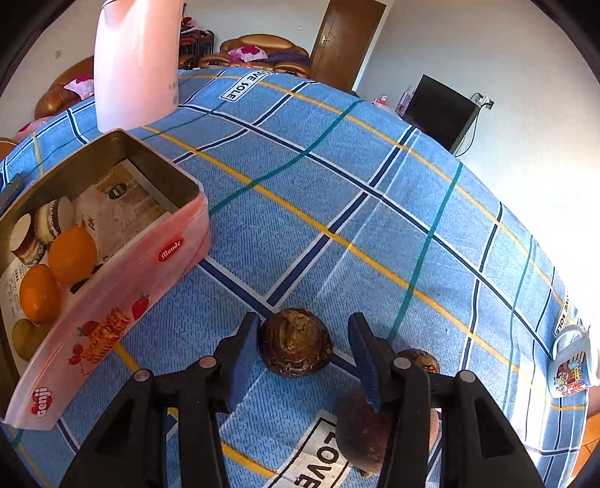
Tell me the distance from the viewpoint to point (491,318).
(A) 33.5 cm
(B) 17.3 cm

B

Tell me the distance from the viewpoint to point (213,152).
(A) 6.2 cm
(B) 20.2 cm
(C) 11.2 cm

B

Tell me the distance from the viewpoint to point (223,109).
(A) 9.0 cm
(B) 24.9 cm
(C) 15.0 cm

B

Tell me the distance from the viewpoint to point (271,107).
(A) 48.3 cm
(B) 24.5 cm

B

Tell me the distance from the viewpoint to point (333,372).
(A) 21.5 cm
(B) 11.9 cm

B

